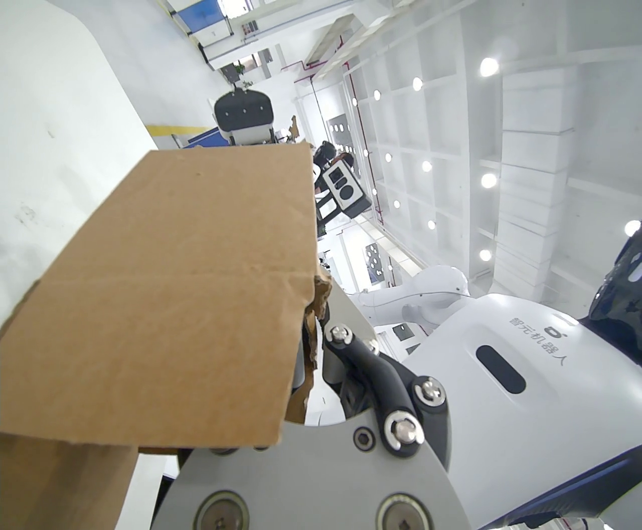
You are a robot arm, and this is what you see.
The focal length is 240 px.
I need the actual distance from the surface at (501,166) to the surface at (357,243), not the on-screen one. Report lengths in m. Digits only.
3.91
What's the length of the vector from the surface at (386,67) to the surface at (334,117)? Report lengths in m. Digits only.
1.79
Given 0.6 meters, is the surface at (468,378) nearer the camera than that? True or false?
true
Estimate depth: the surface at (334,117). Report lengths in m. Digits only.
6.98
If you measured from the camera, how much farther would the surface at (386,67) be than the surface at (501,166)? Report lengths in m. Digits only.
0.87
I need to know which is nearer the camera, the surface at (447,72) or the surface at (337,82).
surface at (447,72)
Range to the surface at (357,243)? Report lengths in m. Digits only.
7.48
